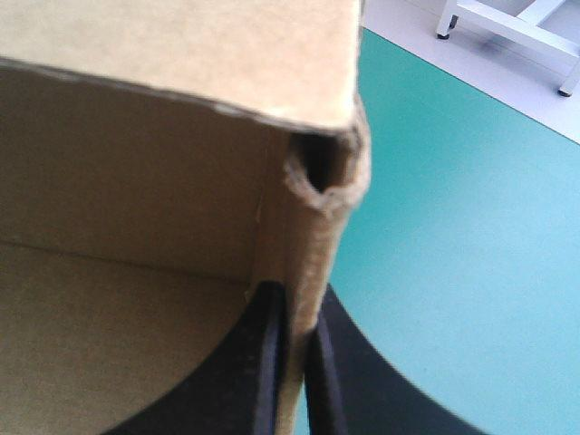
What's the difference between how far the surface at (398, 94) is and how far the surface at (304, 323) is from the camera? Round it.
Estimated 29 centimeters.
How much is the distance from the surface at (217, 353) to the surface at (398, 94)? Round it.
They're about 34 centimeters apart.
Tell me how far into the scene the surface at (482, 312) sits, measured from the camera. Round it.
Roughly 26 centimeters from the viewpoint.
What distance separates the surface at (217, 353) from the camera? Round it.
It's 8 centimeters away.
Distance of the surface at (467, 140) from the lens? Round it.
About 35 centimeters.
